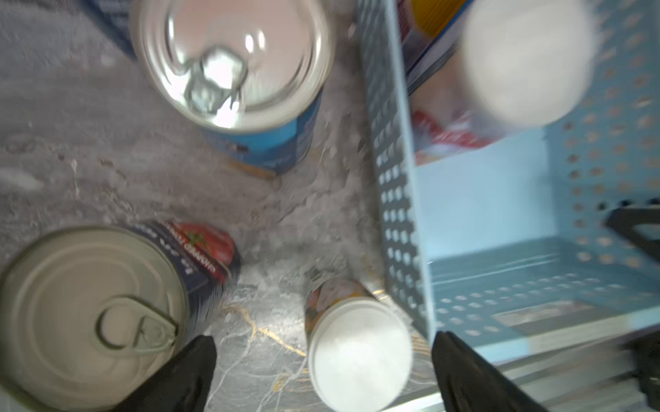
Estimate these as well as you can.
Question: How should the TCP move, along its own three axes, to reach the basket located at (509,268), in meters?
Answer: Using the gripper's own axes, the move from the fingertips to the basket located at (509,268) is 0.189 m right, 0.067 m down and 0.122 m forward.

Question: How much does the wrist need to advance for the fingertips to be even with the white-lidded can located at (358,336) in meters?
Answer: Only counting the approach direction, the white-lidded can located at (358,336) is forward of the fingertip plane by 0.029 m.

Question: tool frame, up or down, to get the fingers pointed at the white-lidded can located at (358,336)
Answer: In gripper coordinates, pointing straight at the white-lidded can located at (358,336) requires the gripper to move down.

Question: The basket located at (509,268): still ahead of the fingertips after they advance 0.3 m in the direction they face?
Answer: no

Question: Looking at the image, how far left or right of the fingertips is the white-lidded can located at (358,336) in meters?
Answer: The side offset from the fingertips to the white-lidded can located at (358,336) works out to 0.021 m right.

